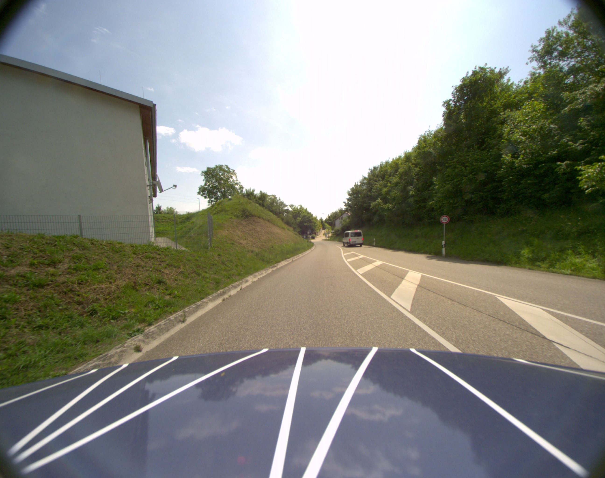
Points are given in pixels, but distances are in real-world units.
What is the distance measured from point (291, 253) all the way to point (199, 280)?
11.3 metres

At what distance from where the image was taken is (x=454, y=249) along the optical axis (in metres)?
14.9

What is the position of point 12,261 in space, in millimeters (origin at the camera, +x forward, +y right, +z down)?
(3776, -5179, 362)

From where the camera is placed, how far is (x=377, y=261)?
46.9 ft

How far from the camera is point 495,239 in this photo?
12576 mm

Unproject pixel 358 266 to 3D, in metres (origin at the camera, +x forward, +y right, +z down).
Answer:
(12.34, 3.19, 1.47)

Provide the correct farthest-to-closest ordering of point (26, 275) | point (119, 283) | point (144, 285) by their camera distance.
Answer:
1. point (144, 285)
2. point (119, 283)
3. point (26, 275)

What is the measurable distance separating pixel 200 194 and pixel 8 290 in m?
44.9

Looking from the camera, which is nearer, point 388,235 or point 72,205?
point 72,205

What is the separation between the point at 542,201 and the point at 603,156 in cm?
264

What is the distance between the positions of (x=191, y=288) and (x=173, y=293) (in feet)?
2.04

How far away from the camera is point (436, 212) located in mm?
19883

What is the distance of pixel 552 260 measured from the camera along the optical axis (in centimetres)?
867

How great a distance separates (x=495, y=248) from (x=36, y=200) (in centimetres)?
2037

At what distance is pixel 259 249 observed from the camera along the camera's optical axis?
1460cm

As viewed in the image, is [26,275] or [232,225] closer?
[26,275]

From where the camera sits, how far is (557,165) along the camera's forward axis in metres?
11.0

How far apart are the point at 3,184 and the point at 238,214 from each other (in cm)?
1402

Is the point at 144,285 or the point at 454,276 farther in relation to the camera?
the point at 454,276

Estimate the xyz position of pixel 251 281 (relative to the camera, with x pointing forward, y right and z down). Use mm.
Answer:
(8172, -2023, 1546)

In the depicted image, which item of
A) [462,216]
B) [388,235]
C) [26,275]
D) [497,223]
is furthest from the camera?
[388,235]

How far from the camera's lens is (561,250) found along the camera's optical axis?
29.1 ft

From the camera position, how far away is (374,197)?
35.2 metres
